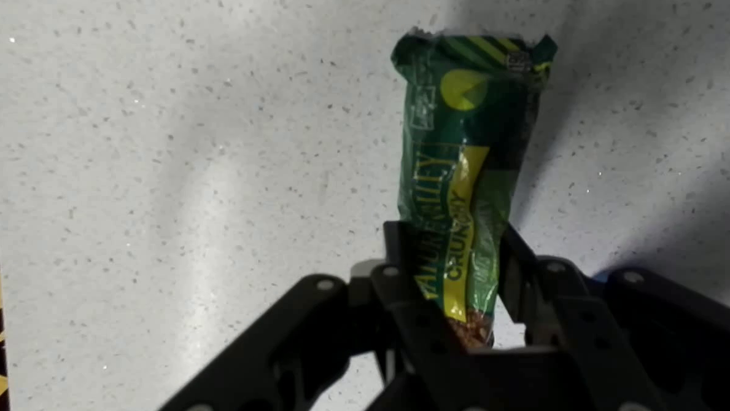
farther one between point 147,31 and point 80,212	point 80,212
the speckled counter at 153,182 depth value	21.8 centimeters
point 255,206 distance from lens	22.2 centimeters
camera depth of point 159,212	22.4 centimeters
